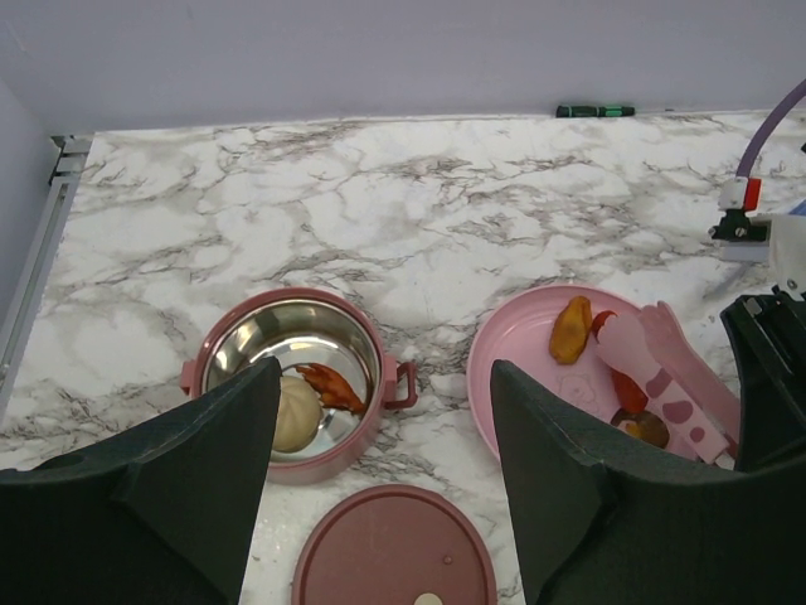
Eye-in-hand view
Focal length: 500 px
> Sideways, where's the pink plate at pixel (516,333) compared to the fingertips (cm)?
10.9 to the right
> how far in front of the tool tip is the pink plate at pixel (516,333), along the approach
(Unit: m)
0.197
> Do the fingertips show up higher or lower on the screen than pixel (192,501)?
higher
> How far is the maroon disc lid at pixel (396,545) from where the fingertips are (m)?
0.271
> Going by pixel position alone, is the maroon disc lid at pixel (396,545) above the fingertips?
no
